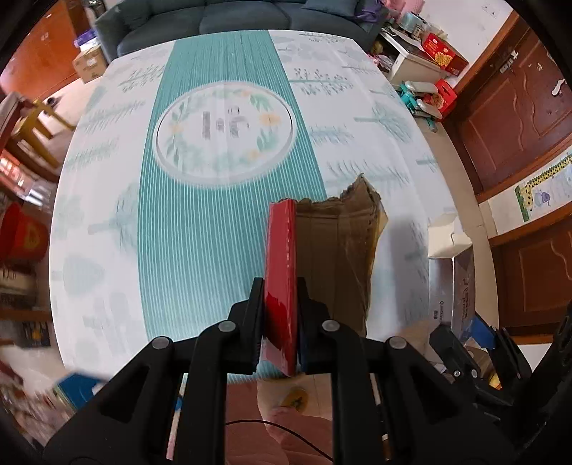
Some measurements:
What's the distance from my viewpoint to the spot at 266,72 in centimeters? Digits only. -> 35.1
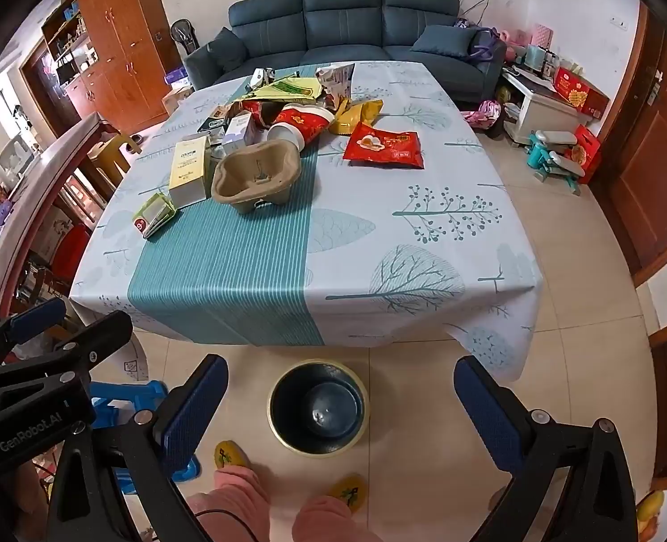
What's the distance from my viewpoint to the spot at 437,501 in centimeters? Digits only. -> 66.0
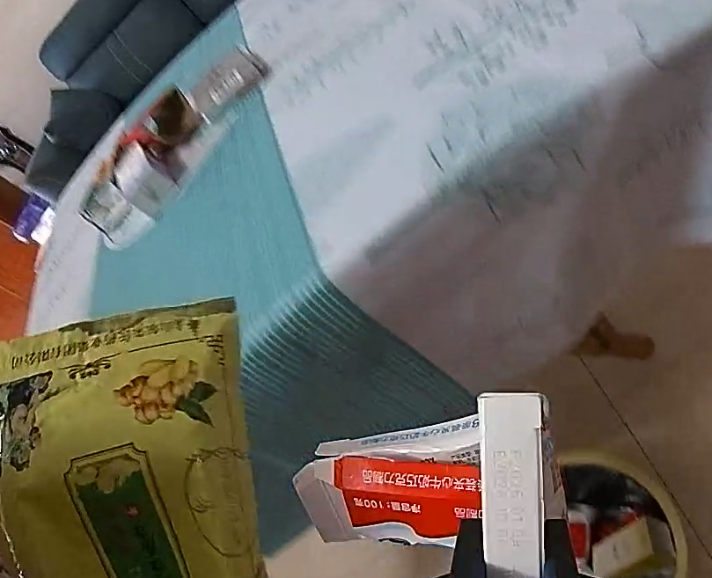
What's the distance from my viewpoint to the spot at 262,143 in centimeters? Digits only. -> 42.1
